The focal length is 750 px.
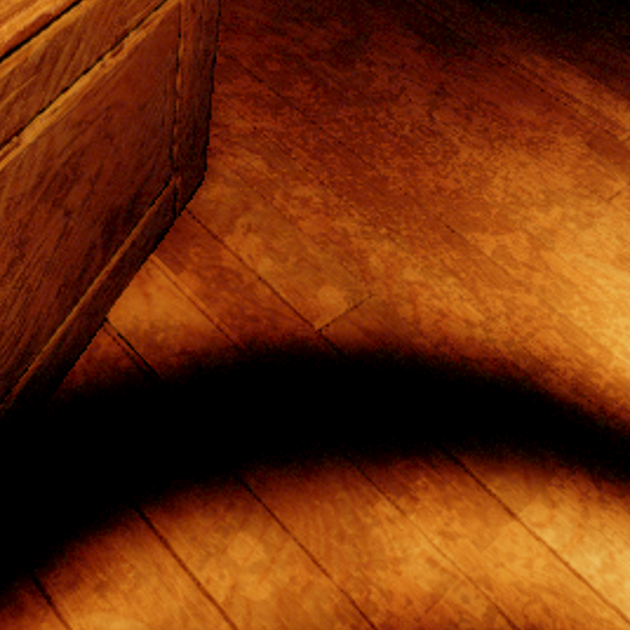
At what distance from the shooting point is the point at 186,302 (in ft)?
7.38

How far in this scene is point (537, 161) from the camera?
122 inches

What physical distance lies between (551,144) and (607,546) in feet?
6.15

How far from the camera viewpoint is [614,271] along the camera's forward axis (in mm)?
2707

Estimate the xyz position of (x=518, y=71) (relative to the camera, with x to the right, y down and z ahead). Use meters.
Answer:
(1.01, -1.21, 3.61)

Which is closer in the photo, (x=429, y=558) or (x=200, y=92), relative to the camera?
(x=429, y=558)

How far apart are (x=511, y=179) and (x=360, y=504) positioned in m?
1.63

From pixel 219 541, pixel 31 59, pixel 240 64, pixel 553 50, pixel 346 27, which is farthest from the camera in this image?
pixel 553 50

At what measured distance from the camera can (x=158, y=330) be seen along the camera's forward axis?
216 cm

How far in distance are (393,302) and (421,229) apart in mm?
399

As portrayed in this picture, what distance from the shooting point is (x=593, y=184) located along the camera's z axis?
306 cm

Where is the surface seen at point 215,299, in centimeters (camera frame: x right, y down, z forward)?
(-29, -5, 229)

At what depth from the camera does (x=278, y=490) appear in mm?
1908

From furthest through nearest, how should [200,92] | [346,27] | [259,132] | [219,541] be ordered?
[346,27] > [259,132] > [200,92] > [219,541]

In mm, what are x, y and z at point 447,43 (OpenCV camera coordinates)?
(674, -1364, 3667)

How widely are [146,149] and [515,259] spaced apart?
1356 mm

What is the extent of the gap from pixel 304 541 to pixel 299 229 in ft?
3.64

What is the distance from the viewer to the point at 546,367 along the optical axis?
233 centimetres

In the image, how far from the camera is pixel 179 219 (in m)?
2.49

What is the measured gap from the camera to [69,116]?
1.53 meters

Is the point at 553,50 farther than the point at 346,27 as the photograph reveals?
Yes

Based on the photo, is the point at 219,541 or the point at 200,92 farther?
the point at 200,92

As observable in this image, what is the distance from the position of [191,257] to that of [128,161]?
0.53 metres
